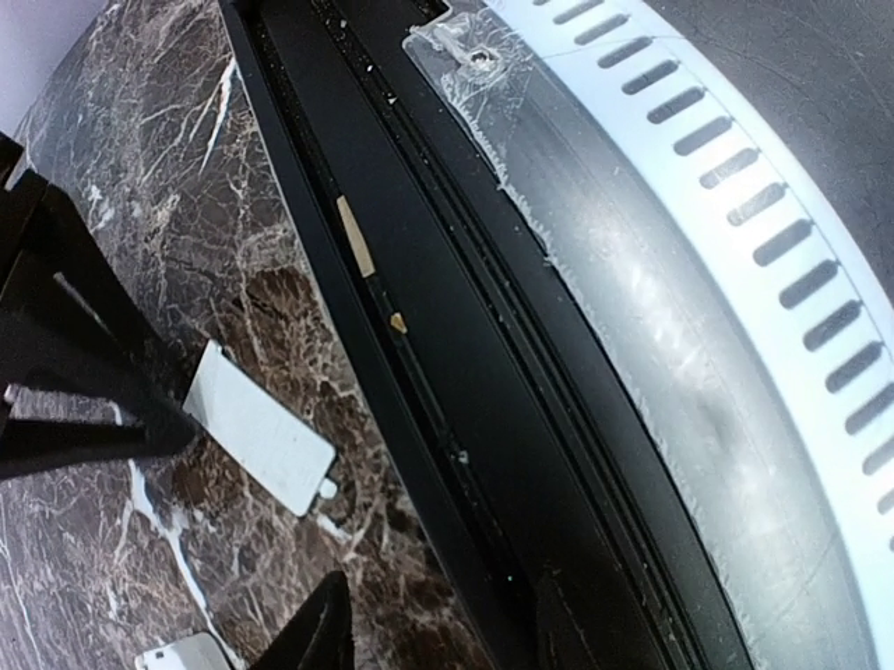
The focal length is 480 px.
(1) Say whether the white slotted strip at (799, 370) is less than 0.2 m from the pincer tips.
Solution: yes
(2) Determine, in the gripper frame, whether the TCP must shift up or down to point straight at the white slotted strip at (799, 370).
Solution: up
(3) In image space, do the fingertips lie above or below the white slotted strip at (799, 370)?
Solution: below
